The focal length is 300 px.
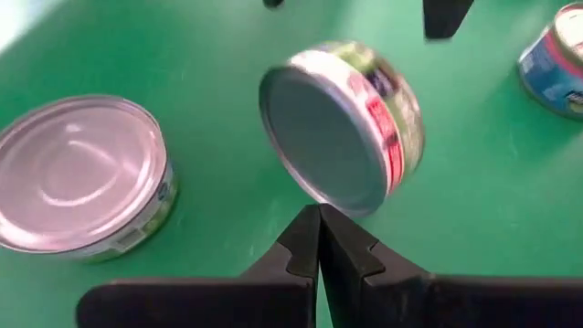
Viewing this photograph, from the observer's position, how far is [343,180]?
12.8 cm

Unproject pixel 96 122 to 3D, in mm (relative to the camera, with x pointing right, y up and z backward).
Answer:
(-101, 21, -154)

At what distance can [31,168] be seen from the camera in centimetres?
14.0

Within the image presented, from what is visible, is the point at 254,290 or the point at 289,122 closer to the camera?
the point at 254,290

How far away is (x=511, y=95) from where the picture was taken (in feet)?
0.771

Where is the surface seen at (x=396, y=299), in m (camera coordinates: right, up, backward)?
(0.016, -0.020, -0.044)

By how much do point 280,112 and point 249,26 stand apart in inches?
5.94

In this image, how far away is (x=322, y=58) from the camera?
0.356 feet

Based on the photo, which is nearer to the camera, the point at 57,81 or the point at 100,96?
the point at 100,96

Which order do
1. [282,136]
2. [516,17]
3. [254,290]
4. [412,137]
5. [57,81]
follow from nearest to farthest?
[254,290] → [412,137] → [282,136] → [57,81] → [516,17]

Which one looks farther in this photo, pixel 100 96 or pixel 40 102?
pixel 40 102

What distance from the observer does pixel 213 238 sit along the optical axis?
0.528ft

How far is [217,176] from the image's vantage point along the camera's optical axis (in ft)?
0.588

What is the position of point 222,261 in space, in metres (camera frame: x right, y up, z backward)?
(-0.036, -0.052, -0.156)

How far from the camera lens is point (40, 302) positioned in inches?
5.50

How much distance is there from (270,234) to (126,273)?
76 millimetres

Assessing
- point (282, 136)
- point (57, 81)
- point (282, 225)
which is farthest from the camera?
point (57, 81)

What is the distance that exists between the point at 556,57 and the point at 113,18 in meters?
0.338

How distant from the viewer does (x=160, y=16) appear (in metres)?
0.245

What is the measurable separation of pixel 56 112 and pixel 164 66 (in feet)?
0.275

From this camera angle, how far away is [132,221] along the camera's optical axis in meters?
0.135

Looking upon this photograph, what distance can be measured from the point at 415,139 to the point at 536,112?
0.601 feet
